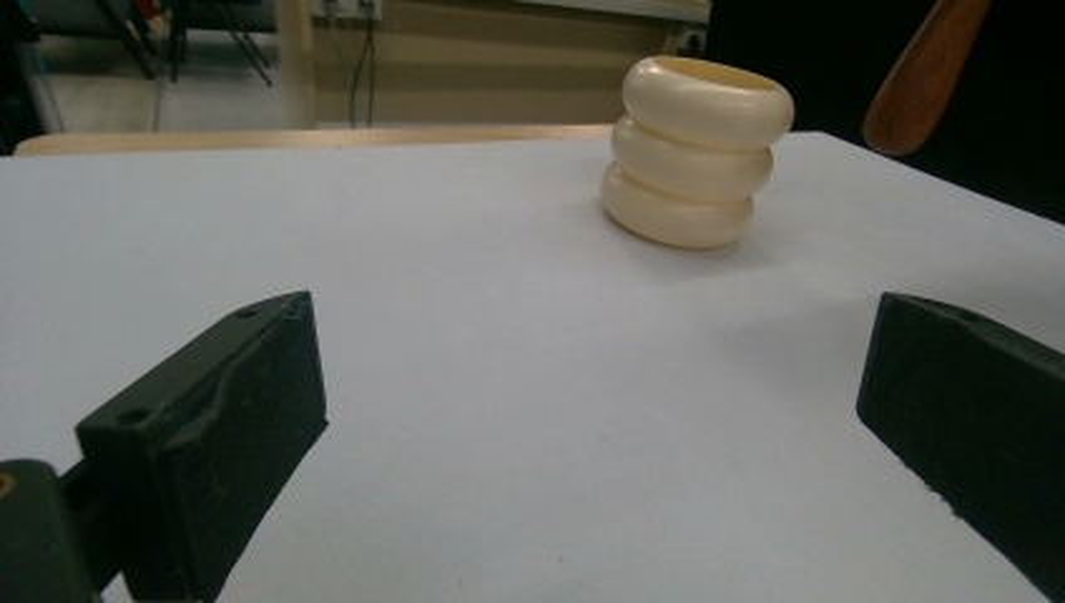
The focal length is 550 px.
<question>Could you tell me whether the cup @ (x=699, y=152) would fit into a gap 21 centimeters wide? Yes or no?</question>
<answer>yes</answer>
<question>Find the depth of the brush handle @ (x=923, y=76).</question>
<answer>25.0 centimeters</answer>
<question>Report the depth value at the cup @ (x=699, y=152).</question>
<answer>31.5 centimeters</answer>
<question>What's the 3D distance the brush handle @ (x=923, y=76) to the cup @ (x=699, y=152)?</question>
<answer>10.8 centimeters</answer>
